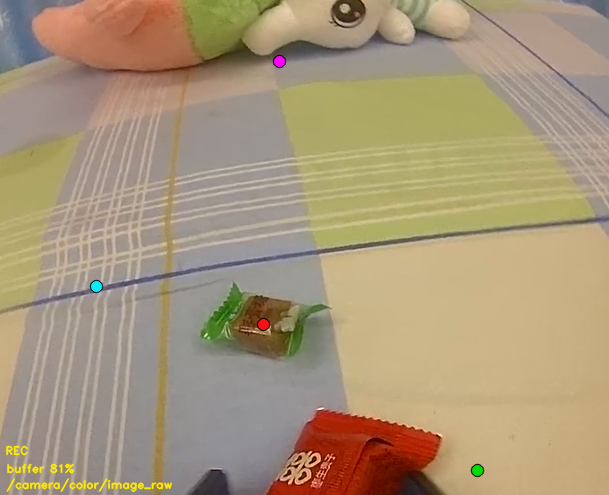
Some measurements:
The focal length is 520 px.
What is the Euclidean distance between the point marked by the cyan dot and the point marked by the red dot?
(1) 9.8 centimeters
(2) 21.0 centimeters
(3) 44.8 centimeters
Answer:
(1) 9.8 centimeters
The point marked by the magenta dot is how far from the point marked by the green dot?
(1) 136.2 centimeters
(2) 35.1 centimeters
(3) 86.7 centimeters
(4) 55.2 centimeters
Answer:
(2) 35.1 centimeters
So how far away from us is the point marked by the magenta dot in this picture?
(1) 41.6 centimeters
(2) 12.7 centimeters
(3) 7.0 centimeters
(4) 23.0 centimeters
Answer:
(1) 41.6 centimeters
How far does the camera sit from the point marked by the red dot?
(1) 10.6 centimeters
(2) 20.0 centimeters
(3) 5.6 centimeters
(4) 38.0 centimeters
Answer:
(2) 20.0 centimeters
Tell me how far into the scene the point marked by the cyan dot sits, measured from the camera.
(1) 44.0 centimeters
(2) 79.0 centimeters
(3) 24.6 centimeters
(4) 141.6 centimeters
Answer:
(3) 24.6 centimeters
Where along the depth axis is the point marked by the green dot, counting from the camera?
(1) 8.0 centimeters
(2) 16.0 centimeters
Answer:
(2) 16.0 centimeters
